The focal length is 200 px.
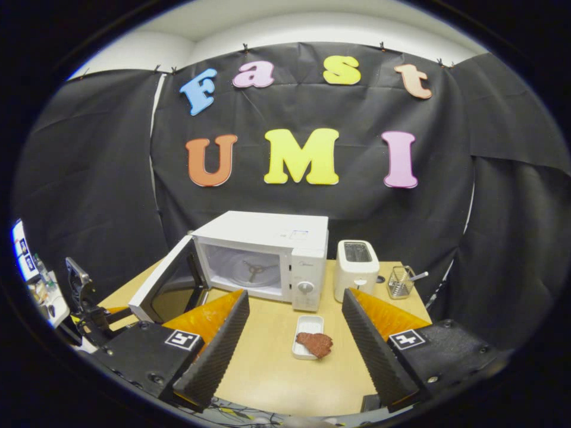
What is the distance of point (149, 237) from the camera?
0.97 metres

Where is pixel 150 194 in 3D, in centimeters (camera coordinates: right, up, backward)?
(-88.2, 15.4, -99.2)

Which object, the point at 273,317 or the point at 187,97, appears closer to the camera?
the point at 273,317

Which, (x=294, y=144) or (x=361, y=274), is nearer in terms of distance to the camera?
(x=361, y=274)

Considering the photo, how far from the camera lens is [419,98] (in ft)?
2.00

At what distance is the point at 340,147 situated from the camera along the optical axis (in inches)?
32.45

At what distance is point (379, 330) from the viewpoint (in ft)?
0.25

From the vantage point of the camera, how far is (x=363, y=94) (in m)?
0.71

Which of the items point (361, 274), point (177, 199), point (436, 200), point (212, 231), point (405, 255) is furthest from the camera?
point (177, 199)

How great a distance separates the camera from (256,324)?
46.3 centimetres

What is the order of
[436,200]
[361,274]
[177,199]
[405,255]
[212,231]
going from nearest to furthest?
[361,274] < [212,231] < [436,200] < [405,255] < [177,199]

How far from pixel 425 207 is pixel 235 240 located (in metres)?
0.88

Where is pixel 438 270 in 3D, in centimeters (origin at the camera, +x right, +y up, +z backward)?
(90.9, -37.6, -79.6)

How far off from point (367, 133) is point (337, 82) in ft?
1.19

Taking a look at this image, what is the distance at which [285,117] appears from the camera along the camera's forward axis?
833 millimetres

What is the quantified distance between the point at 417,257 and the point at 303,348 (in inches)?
32.41

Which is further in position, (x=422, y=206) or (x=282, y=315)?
(x=422, y=206)

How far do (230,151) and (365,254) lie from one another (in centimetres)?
83.5

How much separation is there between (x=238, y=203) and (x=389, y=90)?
1072mm

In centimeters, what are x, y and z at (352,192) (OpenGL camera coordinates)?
(31.6, 11.5, -84.7)

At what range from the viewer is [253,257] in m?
0.76

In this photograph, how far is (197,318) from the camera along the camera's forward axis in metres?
0.09

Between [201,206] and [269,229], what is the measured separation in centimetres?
61.3
